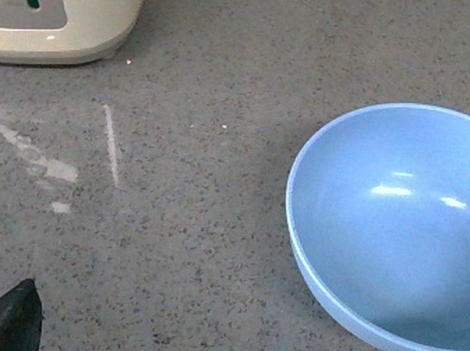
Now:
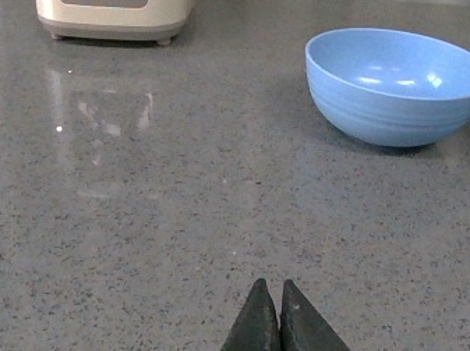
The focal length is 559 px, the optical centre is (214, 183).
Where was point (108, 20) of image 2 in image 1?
[15, 44]
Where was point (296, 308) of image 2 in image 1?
on the gripper
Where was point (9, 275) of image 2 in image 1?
out of view
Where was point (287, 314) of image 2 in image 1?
on the gripper
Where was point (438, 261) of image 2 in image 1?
out of view
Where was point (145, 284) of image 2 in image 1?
out of view
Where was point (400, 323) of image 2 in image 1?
out of view
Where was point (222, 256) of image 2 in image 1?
out of view
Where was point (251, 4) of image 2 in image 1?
out of view
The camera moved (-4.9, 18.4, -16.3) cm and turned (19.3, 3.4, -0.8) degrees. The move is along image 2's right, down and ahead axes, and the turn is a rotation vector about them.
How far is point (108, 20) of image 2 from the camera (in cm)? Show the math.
Same point in image 1: (15, 44)
Lens distortion: small
Without the rotation = (15, 44) rotated by (-19.3, -3.4, 0.8) degrees = (-17, 231)
Parallax in y = 231 - 20 = 211 px
Pixels from centre = 231 - 183 = 48 px
Depth = (focal length * move down - pixels from centre * move ahead) / parallax = (559 * 18.4 - 48 * (-16.3)) / 211 = (10285.6 - (-782.4)) / 211 = 11068 / 211 = 52.5 cm
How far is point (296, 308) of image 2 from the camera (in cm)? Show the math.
Same point in image 1: it moves with the camera, so can't triangulate
Estimated depth ≈ 9.0 cm
